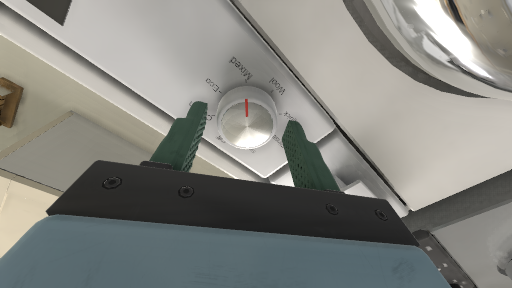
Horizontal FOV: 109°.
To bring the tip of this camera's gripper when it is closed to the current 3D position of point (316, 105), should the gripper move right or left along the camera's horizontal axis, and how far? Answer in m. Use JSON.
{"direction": "right", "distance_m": 0.061}

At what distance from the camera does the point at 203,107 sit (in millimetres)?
132

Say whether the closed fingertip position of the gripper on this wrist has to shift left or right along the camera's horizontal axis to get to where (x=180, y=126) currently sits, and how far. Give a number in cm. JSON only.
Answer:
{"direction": "left", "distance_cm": 3.6}

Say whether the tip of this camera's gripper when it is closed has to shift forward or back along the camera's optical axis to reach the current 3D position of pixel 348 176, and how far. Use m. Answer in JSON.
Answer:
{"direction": "forward", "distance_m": 0.067}

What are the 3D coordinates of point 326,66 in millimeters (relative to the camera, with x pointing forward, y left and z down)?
(147, -56, -61)

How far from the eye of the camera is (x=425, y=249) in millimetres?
302

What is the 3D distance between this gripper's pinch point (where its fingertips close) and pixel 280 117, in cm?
3.4

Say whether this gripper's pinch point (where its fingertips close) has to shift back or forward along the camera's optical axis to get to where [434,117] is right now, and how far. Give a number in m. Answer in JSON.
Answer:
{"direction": "forward", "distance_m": 0.029}

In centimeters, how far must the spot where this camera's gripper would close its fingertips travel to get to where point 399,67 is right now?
13.3

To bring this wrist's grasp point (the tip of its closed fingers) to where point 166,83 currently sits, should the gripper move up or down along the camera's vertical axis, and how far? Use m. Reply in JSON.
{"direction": "up", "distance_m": 0.030}

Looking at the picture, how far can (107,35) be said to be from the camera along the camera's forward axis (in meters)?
0.124

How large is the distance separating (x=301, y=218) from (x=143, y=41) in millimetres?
148

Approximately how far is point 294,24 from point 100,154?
867 millimetres

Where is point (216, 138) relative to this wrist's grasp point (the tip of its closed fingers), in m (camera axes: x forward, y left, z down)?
(0.026, 0.031, 0.012)

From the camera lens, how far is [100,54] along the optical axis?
0.131 meters

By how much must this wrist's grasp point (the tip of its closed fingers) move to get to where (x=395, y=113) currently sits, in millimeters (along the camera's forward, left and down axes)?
(24, -139, -11)

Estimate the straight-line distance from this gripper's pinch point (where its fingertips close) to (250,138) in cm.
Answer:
1.4

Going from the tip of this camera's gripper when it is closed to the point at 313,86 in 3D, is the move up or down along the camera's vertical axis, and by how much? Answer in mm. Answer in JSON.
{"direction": "up", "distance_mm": 31}

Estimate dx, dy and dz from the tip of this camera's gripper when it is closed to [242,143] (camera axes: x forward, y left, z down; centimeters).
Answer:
(0.6, 0.4, 1.7)

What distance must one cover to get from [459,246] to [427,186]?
17.8 centimetres
